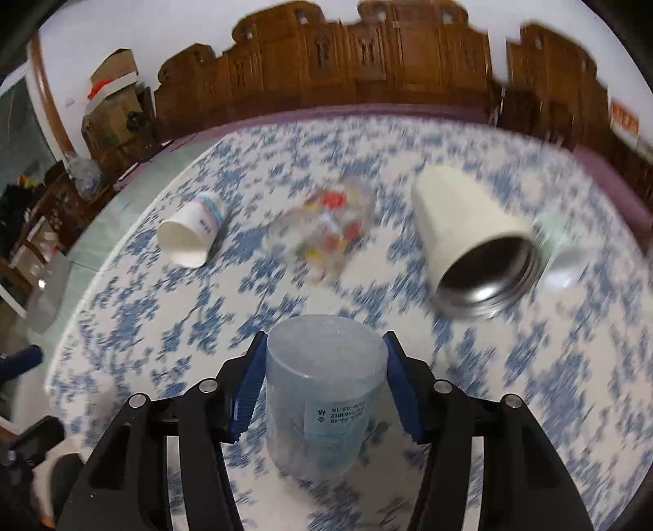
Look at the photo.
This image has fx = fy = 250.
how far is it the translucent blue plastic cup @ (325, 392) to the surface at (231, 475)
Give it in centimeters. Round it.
about 13 centimeters

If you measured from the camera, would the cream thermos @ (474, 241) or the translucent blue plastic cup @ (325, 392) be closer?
the translucent blue plastic cup

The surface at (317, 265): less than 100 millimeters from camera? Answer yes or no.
no

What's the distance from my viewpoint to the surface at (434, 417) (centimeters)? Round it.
about 6 centimeters

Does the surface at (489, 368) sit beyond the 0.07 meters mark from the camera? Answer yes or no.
yes

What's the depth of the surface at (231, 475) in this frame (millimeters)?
about 134 millimeters

